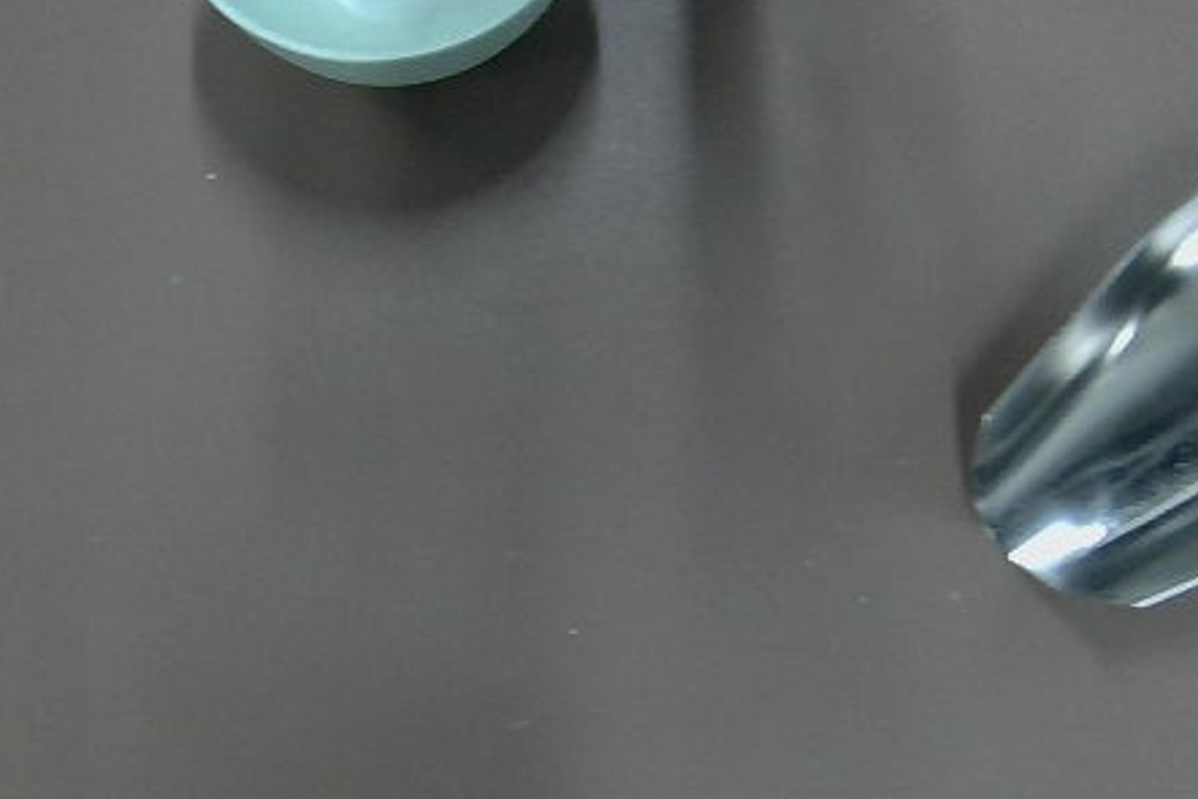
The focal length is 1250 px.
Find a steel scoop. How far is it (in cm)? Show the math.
Position in the image: (1180, 434)
Edge pixels: (1170, 218), (1170, 597)
Apparent size = 597 - 218 = 379 px
Real size ≈ 10.8 cm
Depth = focal length · real size / apparent size = 1250 · 10.8 / 379 = 35.6 cm
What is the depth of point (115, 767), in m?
0.38
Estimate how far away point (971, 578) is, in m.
0.38
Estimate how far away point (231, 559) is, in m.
0.39
